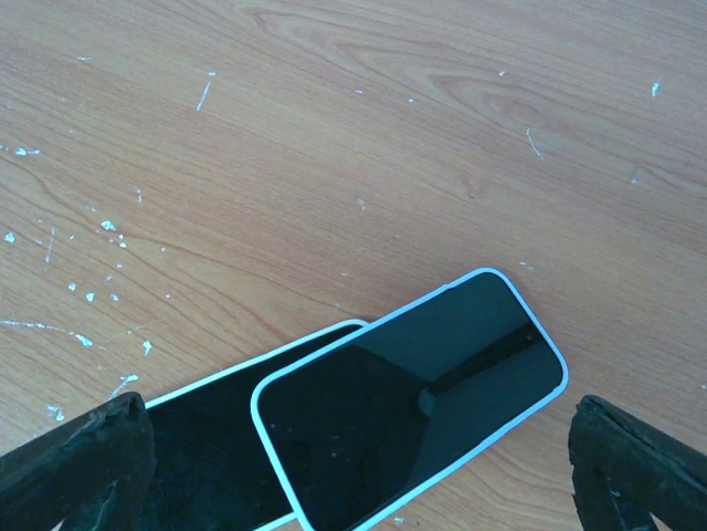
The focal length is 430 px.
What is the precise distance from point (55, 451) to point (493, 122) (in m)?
0.289

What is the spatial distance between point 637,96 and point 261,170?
0.866 ft

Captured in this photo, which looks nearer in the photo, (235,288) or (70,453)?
(70,453)

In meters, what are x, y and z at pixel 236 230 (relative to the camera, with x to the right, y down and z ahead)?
(-0.069, -0.019, 0.256)

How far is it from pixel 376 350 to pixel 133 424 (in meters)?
0.133

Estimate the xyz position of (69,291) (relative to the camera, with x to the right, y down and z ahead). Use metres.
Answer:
(-0.159, 0.016, 0.240)

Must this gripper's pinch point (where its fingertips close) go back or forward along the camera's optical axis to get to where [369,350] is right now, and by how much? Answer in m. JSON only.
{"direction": "forward", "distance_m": 0.113}

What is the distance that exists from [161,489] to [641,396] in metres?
0.246

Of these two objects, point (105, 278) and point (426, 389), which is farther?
point (105, 278)

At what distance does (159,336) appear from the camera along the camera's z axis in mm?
233

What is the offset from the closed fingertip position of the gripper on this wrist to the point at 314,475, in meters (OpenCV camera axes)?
(-0.018, 0.057, 0.086)

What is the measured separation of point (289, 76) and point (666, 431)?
0.308m

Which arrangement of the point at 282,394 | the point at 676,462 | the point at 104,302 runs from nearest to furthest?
the point at 676,462 → the point at 282,394 → the point at 104,302

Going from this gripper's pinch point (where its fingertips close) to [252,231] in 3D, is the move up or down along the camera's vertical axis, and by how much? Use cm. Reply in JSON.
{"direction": "up", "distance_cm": 5.1}

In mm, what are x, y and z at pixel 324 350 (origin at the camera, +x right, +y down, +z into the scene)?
(-14, 41, 205)

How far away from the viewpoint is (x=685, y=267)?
25.5cm

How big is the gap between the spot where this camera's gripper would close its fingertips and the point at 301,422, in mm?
104

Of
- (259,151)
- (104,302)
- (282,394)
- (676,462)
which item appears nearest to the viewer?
(676,462)

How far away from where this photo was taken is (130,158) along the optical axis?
0.888 ft

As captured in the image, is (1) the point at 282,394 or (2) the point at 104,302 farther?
(2) the point at 104,302

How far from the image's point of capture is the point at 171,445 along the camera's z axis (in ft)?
0.665

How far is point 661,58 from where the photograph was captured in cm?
31.1

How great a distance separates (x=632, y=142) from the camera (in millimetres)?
285

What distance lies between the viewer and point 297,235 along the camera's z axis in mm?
256

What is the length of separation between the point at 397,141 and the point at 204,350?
6.79 inches

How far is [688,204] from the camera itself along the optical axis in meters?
0.270

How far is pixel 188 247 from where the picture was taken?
251 mm
